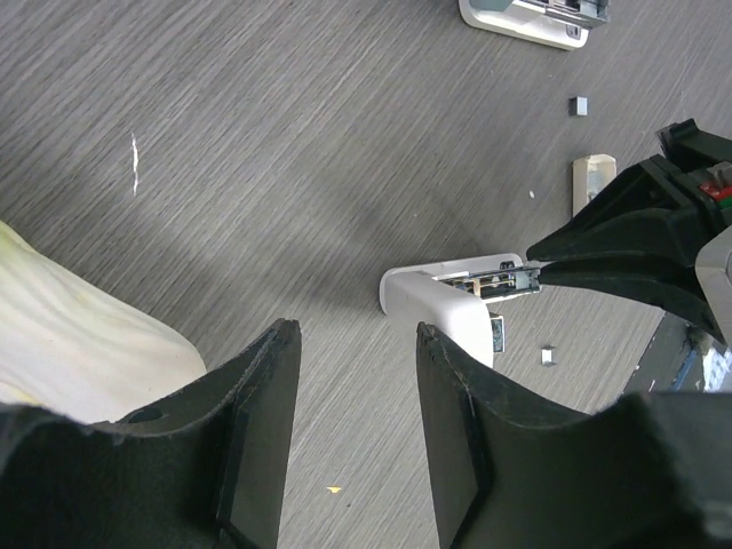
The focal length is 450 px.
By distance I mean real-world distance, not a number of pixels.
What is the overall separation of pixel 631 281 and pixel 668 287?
0.068 feet

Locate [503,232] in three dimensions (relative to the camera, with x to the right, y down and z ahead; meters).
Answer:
(0.090, -0.029, 0.295)

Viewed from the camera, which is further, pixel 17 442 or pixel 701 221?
pixel 701 221

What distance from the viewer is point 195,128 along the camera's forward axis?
204 millimetres

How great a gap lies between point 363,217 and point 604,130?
214 millimetres

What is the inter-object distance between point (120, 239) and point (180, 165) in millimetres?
42

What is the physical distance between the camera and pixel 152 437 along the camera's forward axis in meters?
0.045

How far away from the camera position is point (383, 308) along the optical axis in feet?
0.832

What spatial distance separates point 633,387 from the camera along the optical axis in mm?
378

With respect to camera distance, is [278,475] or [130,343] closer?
[278,475]

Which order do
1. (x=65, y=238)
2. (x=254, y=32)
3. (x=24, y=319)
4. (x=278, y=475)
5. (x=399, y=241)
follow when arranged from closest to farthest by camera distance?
1. (x=278, y=475)
2. (x=24, y=319)
3. (x=65, y=238)
4. (x=254, y=32)
5. (x=399, y=241)

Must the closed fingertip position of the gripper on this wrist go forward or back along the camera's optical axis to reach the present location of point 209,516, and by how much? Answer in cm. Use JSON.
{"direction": "back", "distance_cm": 8.3}

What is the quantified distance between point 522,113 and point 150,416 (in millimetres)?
292

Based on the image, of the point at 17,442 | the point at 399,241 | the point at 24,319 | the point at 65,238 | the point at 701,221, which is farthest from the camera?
the point at 399,241

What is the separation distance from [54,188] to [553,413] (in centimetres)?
20.0

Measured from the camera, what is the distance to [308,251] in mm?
234

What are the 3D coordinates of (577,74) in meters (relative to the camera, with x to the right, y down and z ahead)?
(0.149, -0.143, 0.316)

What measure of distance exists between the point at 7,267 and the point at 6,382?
3.7 cm

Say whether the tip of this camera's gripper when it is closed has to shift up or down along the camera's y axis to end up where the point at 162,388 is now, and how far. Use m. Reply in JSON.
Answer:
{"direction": "down", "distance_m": 0.021}

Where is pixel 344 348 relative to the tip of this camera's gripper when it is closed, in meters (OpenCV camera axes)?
(-0.009, 0.021, 0.099)

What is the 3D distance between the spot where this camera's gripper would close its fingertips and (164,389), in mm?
72

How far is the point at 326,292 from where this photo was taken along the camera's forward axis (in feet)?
0.790

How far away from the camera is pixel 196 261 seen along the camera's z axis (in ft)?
0.685

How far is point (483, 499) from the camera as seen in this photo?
2.71 inches

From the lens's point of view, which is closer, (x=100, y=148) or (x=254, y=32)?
(x=100, y=148)

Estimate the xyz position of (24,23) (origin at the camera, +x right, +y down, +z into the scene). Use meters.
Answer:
(-0.133, -0.098, 0.173)

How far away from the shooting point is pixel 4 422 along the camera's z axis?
3.3 centimetres
